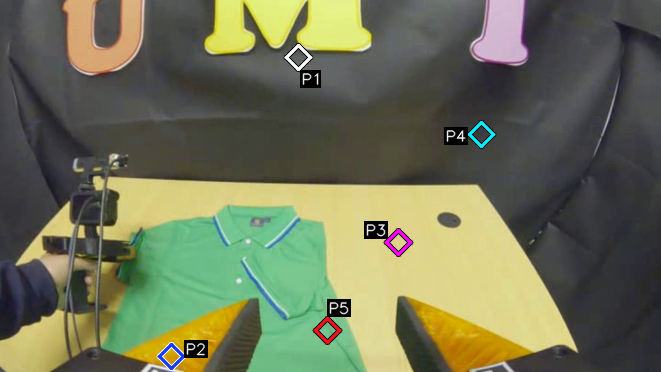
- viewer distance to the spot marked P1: 56 centimeters.
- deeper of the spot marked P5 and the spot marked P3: The spot marked P3.
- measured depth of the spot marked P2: 8 centimeters.
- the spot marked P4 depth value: 66 centimeters.
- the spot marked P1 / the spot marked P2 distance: 61 centimeters.
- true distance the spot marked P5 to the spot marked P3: 25 centimeters.
